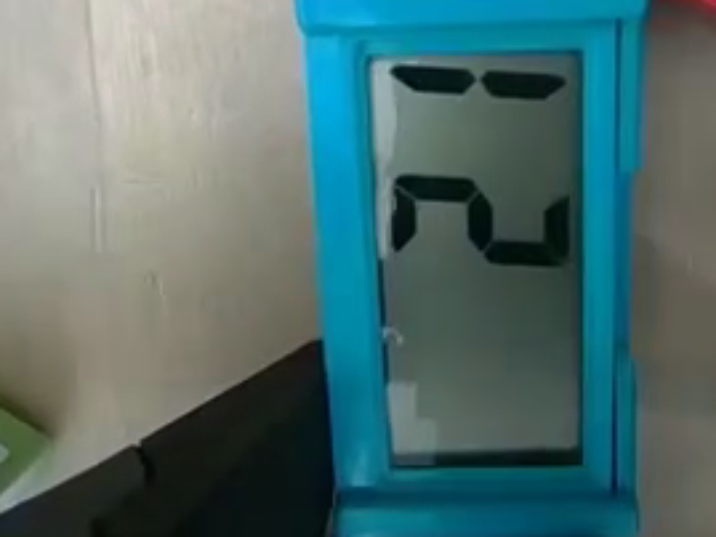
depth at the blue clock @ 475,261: 9 centimetres.
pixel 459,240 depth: 9 centimetres.
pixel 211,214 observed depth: 11 centimetres.
